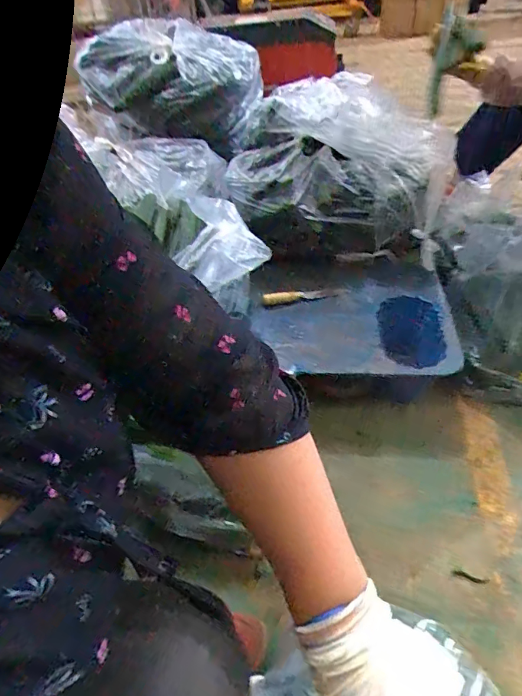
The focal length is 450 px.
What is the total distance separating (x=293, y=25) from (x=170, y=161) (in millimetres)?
576

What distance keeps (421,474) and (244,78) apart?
1.05m

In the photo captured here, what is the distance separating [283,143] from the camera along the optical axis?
1.01 meters

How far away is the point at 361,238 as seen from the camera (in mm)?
1006

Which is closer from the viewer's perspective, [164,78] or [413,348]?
[413,348]

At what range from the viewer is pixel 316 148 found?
3.220 ft

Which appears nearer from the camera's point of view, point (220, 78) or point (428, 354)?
point (428, 354)

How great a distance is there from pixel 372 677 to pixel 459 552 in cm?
53.1

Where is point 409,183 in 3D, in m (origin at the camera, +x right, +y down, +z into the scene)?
(0.323, -0.358, 0.973)

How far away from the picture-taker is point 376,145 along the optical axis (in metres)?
0.97

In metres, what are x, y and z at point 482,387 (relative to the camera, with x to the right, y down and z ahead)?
(0.465, 0.084, 0.937)

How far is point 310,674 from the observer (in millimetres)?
459

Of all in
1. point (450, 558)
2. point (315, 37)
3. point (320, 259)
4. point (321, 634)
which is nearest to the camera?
point (321, 634)

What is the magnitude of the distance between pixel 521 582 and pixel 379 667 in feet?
1.78

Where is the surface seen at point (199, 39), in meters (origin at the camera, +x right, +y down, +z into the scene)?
(-0.158, -0.794, 1.152)

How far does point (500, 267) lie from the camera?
0.98 meters

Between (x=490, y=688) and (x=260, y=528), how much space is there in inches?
13.66

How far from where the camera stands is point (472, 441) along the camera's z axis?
0.88m

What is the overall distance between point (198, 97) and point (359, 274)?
2.078 feet

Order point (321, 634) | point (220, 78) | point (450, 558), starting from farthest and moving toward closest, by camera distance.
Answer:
point (220, 78), point (450, 558), point (321, 634)

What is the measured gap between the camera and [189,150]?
3.793 feet

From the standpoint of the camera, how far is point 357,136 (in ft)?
3.15

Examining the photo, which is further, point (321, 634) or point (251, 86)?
point (251, 86)
